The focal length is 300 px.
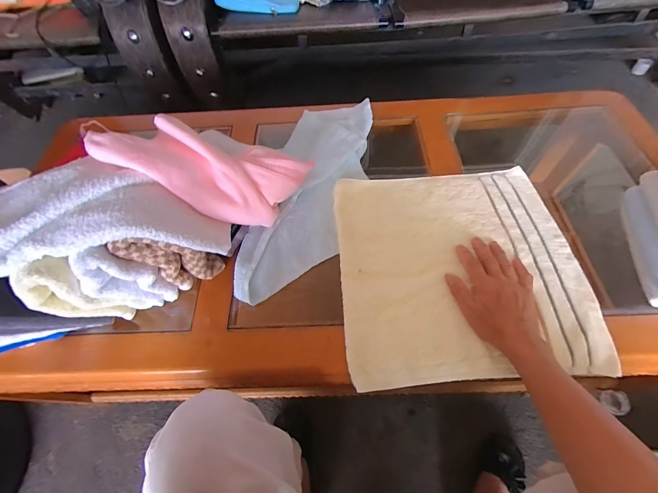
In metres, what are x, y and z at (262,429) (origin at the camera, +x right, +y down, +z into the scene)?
(-0.082, 0.226, 0.369)

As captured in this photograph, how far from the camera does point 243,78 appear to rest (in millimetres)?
1156

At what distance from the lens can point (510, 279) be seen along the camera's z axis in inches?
16.30

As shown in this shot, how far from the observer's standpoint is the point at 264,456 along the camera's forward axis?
1.173 ft

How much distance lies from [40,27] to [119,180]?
1.021m

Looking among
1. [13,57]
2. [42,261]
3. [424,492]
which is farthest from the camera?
[13,57]

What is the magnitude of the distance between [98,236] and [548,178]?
1.040 m

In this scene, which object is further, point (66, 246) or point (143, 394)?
point (143, 394)

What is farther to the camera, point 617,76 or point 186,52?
point 617,76

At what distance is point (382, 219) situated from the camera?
1.604 ft

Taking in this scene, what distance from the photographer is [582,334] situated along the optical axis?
1.290 feet

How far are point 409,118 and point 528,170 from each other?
469 mm

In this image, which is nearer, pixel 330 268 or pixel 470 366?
pixel 470 366

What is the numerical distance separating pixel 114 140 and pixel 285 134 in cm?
36.7

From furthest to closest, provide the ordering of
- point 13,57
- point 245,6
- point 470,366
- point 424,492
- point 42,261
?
point 13,57
point 245,6
point 424,492
point 470,366
point 42,261

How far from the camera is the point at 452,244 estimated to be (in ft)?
1.545

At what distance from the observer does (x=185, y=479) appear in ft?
0.957

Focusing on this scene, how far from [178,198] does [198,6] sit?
2.720 ft

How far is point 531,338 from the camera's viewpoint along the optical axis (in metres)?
0.349

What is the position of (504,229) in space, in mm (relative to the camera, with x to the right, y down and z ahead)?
(281, -27, 477)

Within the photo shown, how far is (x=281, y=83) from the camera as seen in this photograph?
1.234 metres

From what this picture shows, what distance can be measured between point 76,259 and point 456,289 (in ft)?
1.528

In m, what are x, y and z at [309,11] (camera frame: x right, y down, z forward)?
(-0.064, -0.776, 0.982)
